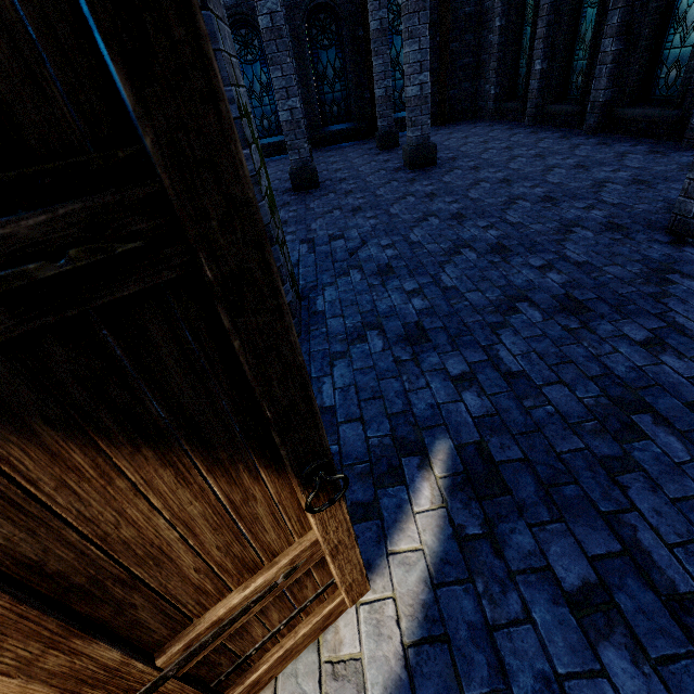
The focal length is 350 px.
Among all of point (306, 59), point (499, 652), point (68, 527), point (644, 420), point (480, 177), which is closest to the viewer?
point (68, 527)

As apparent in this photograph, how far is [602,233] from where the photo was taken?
4379 mm

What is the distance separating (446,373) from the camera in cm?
281

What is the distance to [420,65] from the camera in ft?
25.5

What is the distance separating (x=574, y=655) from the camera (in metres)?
1.41

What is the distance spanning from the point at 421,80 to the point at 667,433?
8.81m

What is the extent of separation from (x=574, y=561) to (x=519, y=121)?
14.9 m

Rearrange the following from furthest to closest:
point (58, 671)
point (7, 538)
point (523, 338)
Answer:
point (523, 338) > point (58, 671) > point (7, 538)

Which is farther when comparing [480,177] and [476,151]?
[476,151]

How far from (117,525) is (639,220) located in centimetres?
606

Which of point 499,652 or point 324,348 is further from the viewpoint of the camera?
point 324,348

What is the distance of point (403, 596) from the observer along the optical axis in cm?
165

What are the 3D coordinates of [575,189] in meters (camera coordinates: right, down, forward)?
(3.85, -2.66, 5.86)

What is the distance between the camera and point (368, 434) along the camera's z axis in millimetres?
2449

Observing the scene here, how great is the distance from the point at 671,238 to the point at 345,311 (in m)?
3.88

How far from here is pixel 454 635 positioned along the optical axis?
1512 millimetres

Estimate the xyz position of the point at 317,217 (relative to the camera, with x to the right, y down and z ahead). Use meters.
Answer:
(-0.59, -2.57, 6.88)

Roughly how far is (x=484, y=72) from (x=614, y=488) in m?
17.1

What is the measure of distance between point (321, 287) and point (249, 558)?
3.58 meters

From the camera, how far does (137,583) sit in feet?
2.85

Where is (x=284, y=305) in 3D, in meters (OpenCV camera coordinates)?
(-0.13, -0.09, 0.74)

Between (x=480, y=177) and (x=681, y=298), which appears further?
(x=480, y=177)

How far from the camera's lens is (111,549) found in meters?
0.78
